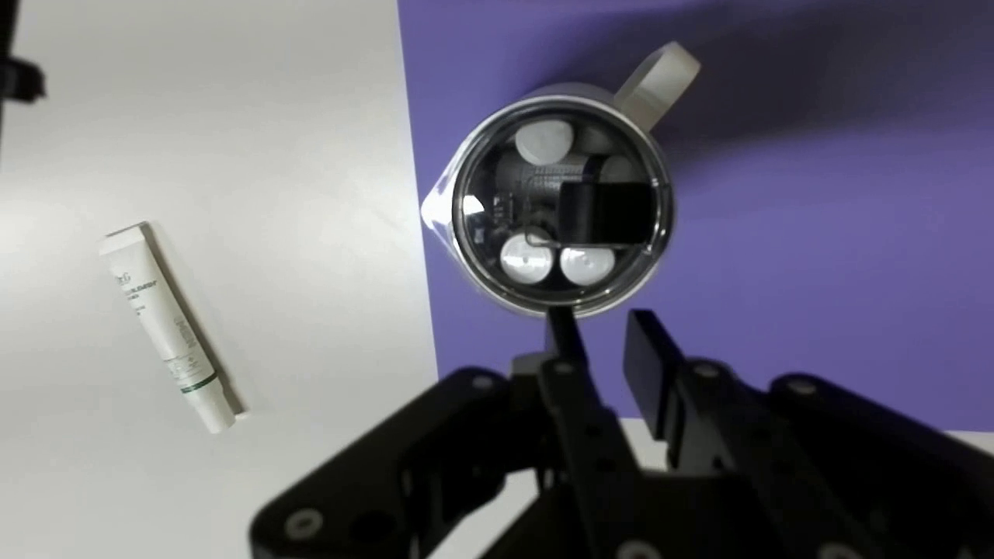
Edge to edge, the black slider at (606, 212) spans 22 millimeters.
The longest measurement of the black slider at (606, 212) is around 36 millimeters.
